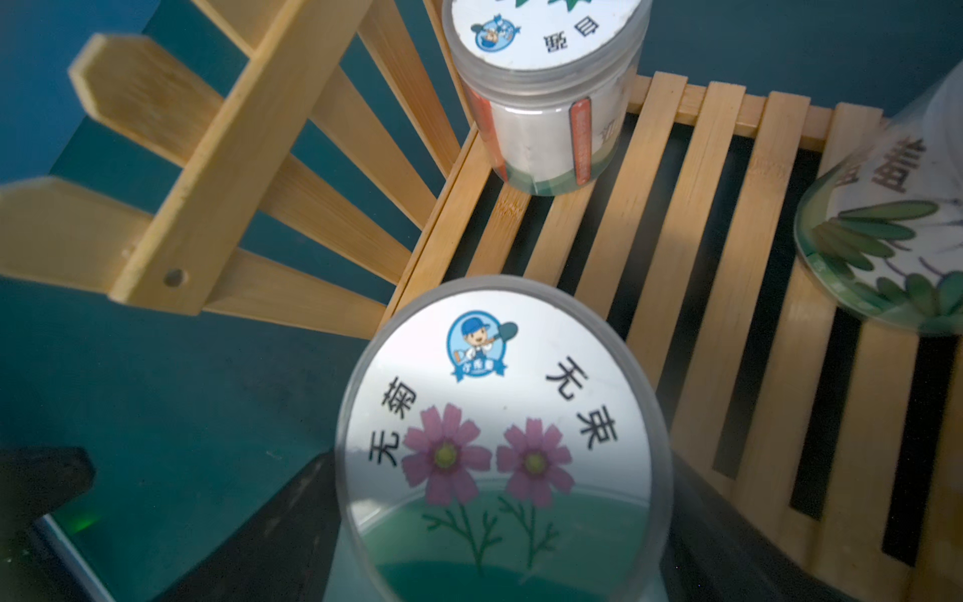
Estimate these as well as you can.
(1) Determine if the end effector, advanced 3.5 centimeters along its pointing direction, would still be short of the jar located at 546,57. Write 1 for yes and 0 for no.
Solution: 1
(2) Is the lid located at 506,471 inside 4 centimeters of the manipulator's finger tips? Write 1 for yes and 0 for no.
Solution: 1
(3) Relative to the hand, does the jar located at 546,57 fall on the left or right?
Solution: right
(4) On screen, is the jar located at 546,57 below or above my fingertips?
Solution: above
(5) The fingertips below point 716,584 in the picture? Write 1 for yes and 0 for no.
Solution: 0
